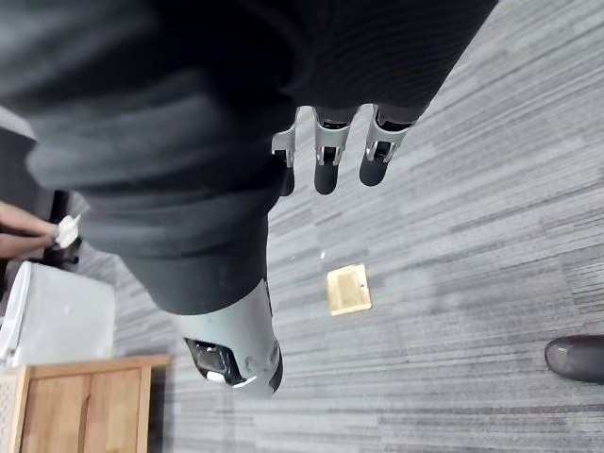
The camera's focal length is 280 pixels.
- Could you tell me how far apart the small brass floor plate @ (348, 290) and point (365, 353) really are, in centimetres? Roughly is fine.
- roughly 15 centimetres
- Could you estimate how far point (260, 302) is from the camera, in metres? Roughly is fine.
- Close to 0.08 metres.
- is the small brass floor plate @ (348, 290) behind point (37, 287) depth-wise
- no
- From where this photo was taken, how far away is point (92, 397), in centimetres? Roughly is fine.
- 87 centimetres.
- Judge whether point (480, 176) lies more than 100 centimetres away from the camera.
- no
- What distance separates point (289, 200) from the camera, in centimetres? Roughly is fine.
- Around 91 centimetres.
